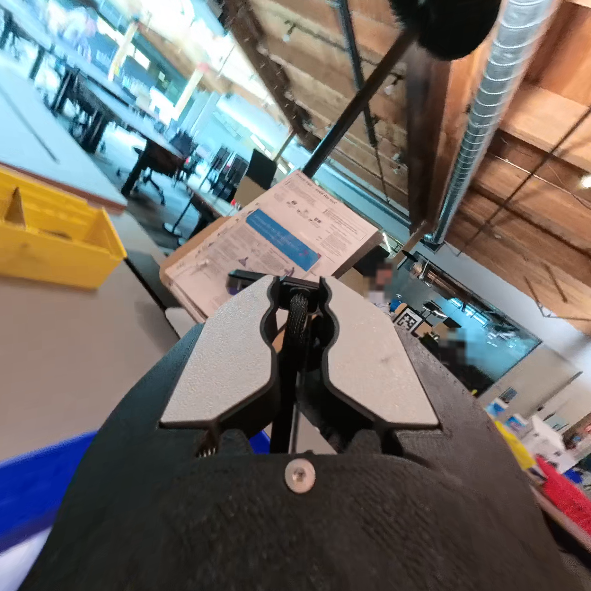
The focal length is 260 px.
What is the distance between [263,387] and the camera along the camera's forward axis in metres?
0.071

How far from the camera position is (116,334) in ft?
1.648

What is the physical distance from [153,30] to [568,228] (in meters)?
7.452

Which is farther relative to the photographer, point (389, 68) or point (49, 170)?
point (389, 68)

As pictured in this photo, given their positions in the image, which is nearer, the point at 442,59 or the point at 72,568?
the point at 72,568

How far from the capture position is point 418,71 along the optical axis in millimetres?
1945

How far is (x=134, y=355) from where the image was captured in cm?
48.9

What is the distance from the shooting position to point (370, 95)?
88.6cm

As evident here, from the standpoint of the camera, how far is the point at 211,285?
22.53 inches

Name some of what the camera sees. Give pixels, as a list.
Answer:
- braided HDMI cable (298,317)

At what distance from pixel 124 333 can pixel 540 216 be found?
4798 millimetres

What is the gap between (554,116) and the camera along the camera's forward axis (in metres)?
2.398

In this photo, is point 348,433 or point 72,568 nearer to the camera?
point 72,568

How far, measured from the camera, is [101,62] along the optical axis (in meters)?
4.372

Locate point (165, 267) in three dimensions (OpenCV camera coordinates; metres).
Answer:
(-0.299, -0.064, 0.597)

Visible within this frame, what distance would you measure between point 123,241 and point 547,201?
15.558 feet

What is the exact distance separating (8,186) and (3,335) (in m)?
0.347

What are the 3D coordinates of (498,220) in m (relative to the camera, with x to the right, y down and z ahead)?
(3.662, -1.346, 4.611)
